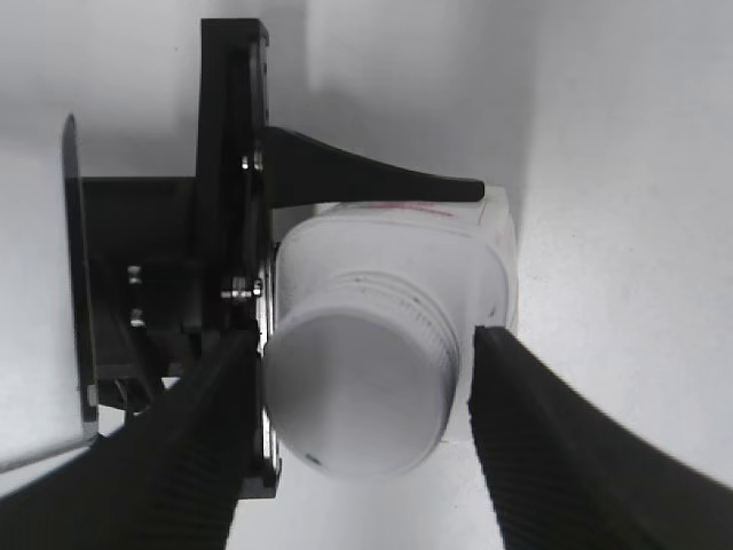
To point the jaws dead-on at the bottle, how much should they move horizontally and vertically in the gripper frame? I need it in inches.
Correction is 0.2 inches to the right and 0.7 inches up.
